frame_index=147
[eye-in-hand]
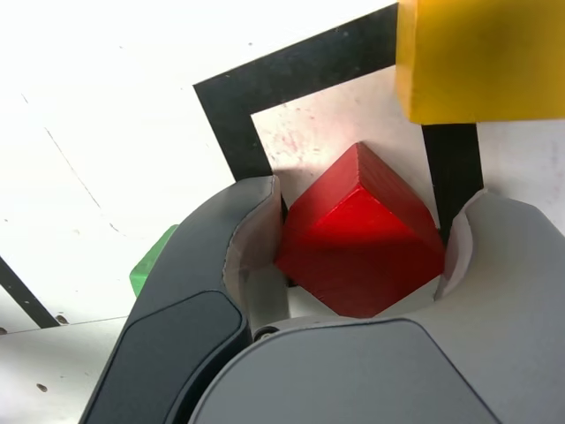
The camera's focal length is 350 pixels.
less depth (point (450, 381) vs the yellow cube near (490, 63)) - Point (450, 381).
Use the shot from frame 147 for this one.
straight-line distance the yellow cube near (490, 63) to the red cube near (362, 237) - 0.06 m.
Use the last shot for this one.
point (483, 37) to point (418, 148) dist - 0.06 m.
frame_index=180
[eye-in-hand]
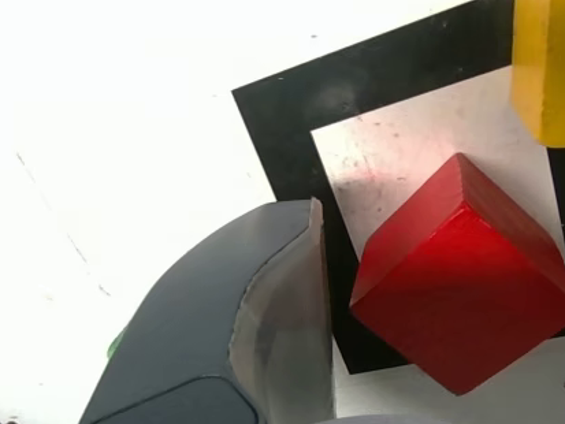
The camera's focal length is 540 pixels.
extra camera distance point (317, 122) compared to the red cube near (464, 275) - 0.04 m.
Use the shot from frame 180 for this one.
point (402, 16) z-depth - 0.14 m.
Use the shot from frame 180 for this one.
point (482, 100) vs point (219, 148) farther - Point (219, 148).
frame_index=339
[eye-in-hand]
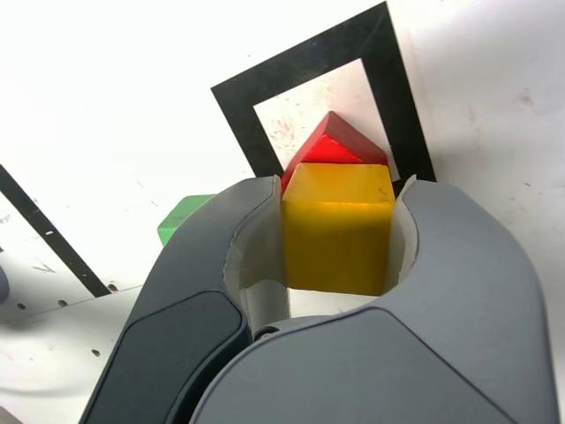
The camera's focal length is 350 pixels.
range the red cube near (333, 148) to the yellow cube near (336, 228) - 0.05 m.
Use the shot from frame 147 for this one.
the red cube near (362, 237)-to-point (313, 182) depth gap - 0.04 m.
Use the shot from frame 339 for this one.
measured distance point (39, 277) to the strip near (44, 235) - 0.05 m.
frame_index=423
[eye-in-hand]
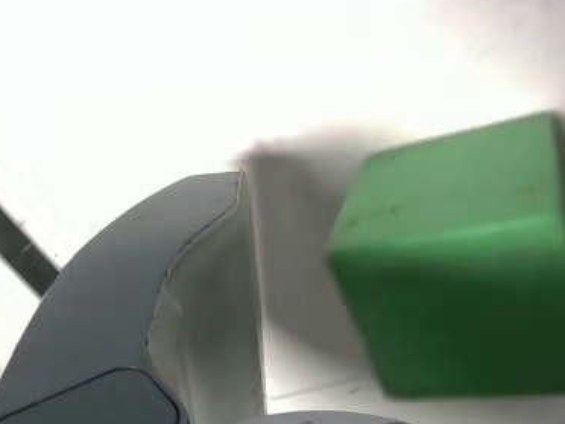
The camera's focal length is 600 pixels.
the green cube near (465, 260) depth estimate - 0.10 m.
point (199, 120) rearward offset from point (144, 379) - 0.08 m.
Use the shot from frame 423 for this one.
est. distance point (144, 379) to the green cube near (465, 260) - 0.06 m.
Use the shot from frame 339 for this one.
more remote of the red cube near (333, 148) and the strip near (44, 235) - The strip.
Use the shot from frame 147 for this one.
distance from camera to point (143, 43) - 0.13 m.
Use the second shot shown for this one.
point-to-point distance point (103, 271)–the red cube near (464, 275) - 0.13 m.
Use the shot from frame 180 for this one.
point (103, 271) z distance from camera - 0.20 m.
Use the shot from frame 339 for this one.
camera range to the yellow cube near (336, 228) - 0.12 m.
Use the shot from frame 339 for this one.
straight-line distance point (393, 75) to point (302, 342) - 0.15 m.
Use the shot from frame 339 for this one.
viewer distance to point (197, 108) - 0.20 m.
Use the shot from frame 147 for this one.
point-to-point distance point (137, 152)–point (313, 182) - 0.08 m.
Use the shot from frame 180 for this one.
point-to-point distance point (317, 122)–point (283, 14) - 0.03 m.
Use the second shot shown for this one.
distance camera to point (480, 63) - 0.14 m.
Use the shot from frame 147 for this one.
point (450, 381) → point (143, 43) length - 0.14 m.
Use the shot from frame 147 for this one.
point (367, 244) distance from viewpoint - 0.11 m.
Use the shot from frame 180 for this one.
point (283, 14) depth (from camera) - 0.15 m.
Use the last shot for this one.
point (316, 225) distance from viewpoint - 0.15 m.
